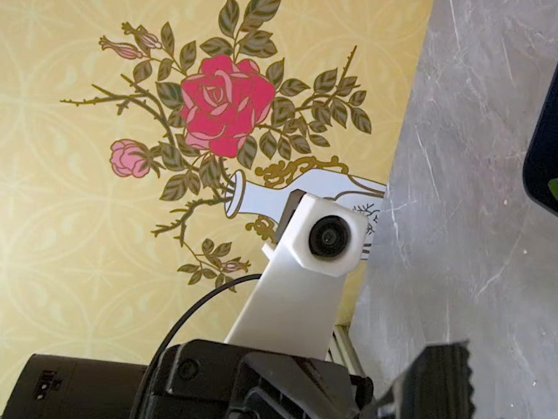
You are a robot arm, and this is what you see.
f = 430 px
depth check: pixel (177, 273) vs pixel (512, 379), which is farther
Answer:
Pixel (177, 273).
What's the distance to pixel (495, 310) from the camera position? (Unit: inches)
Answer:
12.5 in.
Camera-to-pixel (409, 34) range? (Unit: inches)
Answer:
24.7 in.
